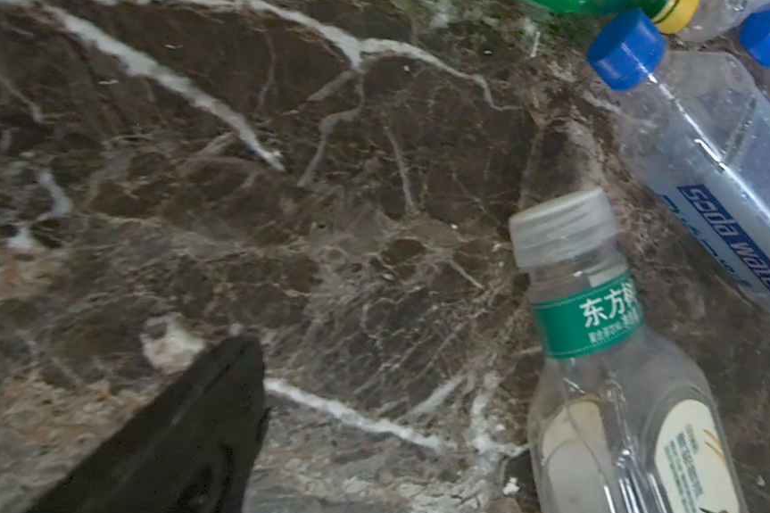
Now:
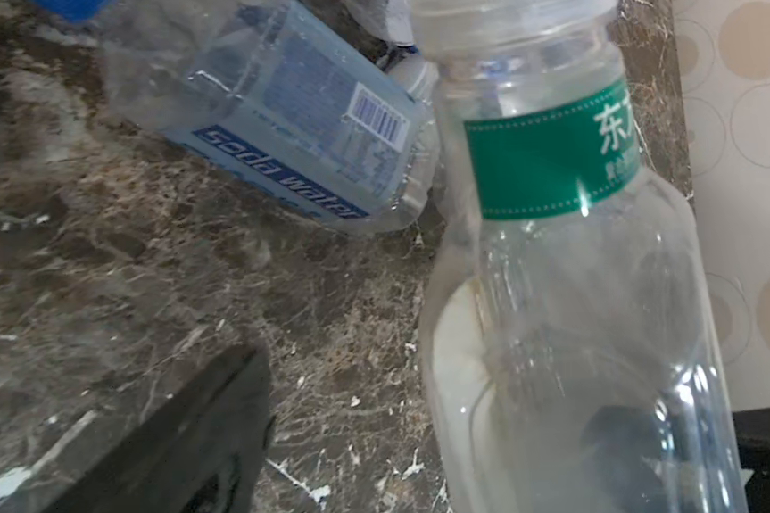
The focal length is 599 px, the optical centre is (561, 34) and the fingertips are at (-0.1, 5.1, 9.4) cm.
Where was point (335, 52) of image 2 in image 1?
out of view
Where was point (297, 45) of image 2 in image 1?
[762, 128]
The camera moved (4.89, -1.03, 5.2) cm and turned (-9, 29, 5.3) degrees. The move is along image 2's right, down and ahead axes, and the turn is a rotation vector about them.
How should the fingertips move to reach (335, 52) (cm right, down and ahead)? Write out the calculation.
Match in image 1: out of view, so can't triangulate
Depth ~ 23.8 cm
Right of the camera = (x - centre x) * depth / focal length = (335 - 561) * 23.8 / 599 = -9.0 cm
Down from the camera = (y - centre y) * depth / focal length = (52 - 34) * 23.8 / 599 = 0.7 cm
Offset = (right, down, depth) - fingertips = (-9.0, 0.7, 23.8) - (-0.1, 5.1, 9.4) = (-8.9, -4.4, 14.4) cm
If I closed now, would that point be between the fingertips? no
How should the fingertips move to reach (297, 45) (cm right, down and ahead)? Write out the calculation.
Match in image 1: (762, 128)
Lens distortion: small
Corrected for the turn = (762, 128) rotated by (9, -29, -5.3) degrees = (453, 25)
Shift in x = 453 - 297 = 156 px
Pixels from centre = 453 - 561 = -108 px
Depth = (focal length * move right - pixels from centre * move ahead) / shift = (599 * 4.89 - (-108) * 5.2) / 156 = (2929.11 - (-561.6)) / 156 = 3490.71 / 156 = 22.4 cm
Right of the camera = (x - centre x) * depth / focal length = (297 - 561) * 22.4 / 599 = -9.9 cm
Down from the camera = (y - centre y) * depth / focal length = (45 - 34) * 22.4 / 599 = 0.4 cm
Offset = (right, down, depth) - fingertips = (-9.9, 0.4, 22.4) - (-0.1, 5.1, 9.4) = (-9.8, -4.7, 13.0) cm
If I closed now, would that point be between the fingertips? no
